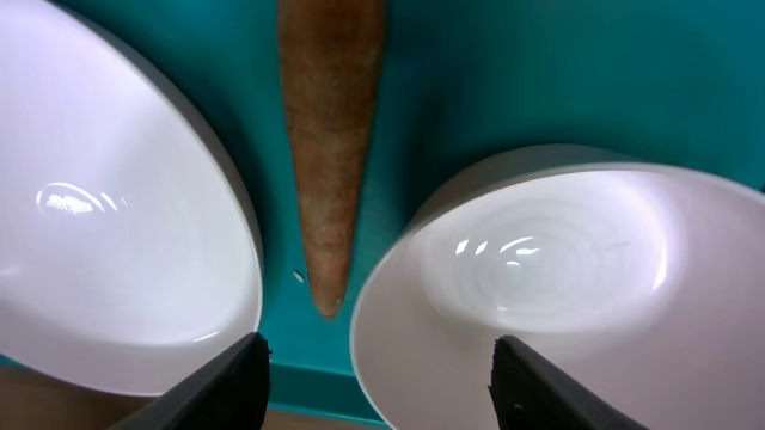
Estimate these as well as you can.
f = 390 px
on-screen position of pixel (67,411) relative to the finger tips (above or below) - Below
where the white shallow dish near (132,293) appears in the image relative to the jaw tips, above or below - Above
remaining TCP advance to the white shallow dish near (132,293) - 3.1in
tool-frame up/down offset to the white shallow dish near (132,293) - Down 1.6in
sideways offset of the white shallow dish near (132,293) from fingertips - Left 4.6in
